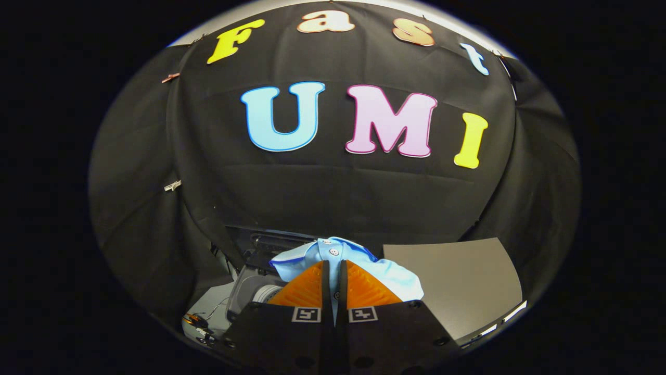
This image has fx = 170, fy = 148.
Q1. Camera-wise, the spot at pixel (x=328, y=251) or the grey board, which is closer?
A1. spot at pixel (x=328, y=251)

